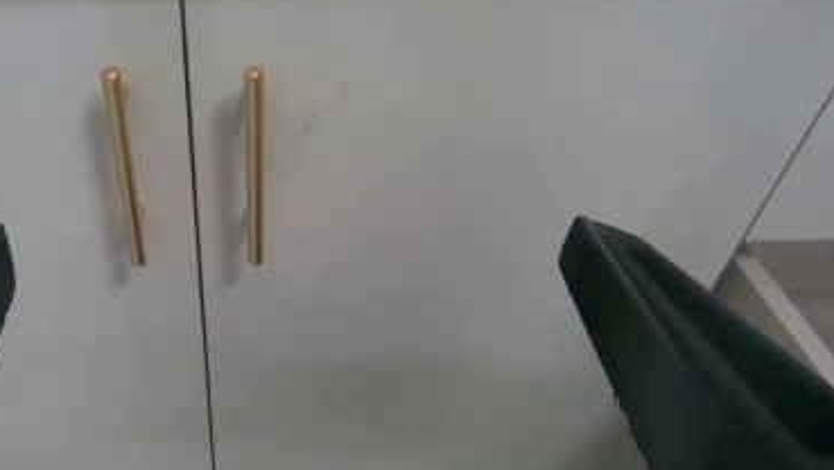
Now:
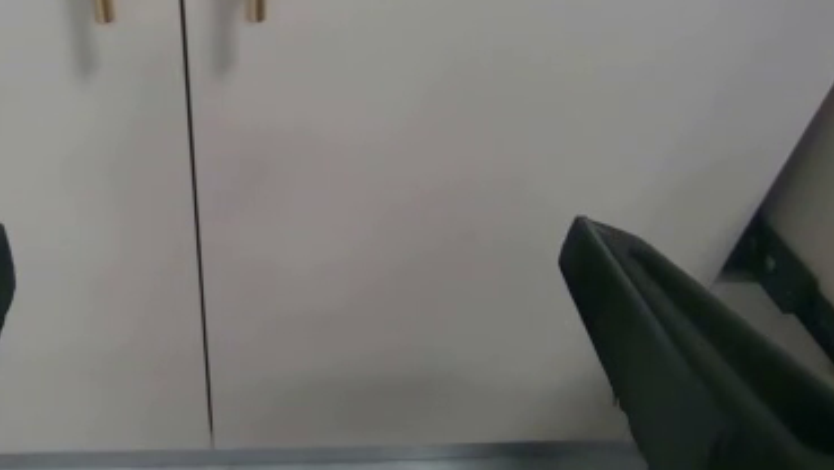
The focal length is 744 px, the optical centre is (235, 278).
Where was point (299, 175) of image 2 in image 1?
[291, 347]
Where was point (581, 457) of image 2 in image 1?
out of view
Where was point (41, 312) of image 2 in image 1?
[77, 440]
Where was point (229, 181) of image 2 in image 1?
[234, 352]
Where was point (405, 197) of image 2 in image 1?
[378, 360]
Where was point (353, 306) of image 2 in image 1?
[337, 433]
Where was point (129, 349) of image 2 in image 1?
[149, 464]
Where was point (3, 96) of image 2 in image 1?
[54, 300]
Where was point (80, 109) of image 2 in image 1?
[115, 307]
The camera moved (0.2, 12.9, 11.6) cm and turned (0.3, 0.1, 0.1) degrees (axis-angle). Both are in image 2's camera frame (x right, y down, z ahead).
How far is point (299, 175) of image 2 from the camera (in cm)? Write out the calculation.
Match in image 1: (291, 347)
Lens distortion: small
With the camera's turn undone = (291, 347) rotated by (-0.3, -0.1, -0.1) degrees = (290, 351)
Disparity in y = 351 - 175 = 176 px
Pixels from centre = 351 - 278 = 73 px
Depth = (focal length * move down - pixels from centre * move ahead) / disparity = (744 * 12.9 - 73 * 11.6) / 176 = (9597.6 - 846.8) / 176 = 8750.8 / 176 = 49.7 cm
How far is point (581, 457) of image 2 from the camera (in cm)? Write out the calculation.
Match in image 1: out of view, so can't triangulate
Depth by eye ≈ 84.7 cm
